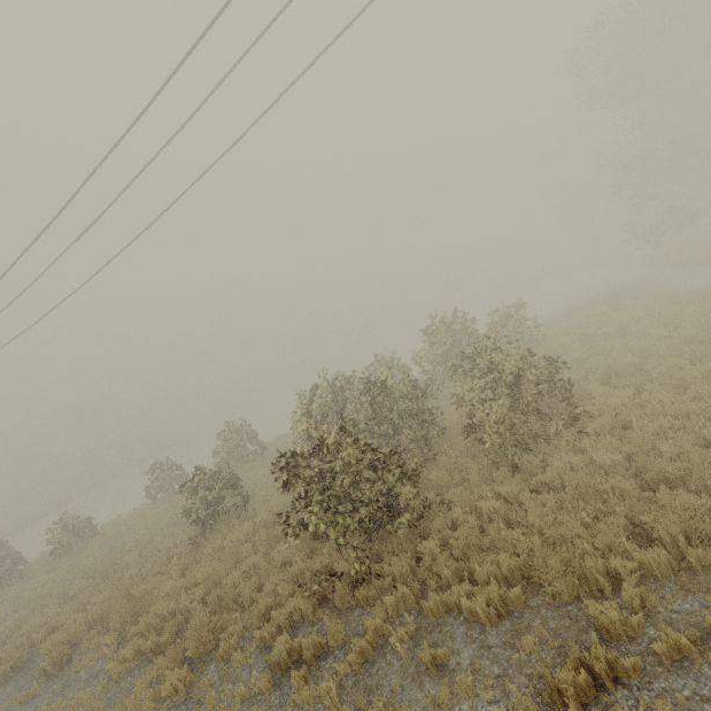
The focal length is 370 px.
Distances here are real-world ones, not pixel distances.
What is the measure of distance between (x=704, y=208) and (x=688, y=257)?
4150 mm

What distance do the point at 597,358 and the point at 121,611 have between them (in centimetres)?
1594

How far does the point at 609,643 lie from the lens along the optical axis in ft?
14.4

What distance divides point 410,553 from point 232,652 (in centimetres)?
371

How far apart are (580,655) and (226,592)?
782 cm

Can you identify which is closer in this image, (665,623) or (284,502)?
(665,623)

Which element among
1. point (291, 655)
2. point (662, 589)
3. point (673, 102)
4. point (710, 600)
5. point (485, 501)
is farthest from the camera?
point (673, 102)

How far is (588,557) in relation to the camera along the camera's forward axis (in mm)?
5278

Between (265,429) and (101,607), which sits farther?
(265,429)

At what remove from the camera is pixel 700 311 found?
13199 millimetres

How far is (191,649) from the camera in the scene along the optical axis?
7060 millimetres

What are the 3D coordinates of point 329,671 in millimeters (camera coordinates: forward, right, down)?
(5693, -415, 4893)

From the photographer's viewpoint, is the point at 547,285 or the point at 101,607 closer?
the point at 101,607

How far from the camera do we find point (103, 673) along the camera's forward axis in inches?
323

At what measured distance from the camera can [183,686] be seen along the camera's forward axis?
6.48 metres

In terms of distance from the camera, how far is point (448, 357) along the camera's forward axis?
51.6 ft

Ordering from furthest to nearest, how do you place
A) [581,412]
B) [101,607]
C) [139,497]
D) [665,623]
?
[139,497]
[101,607]
[581,412]
[665,623]

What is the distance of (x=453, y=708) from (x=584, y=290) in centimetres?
3262

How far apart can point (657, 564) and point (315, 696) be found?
17.0 feet
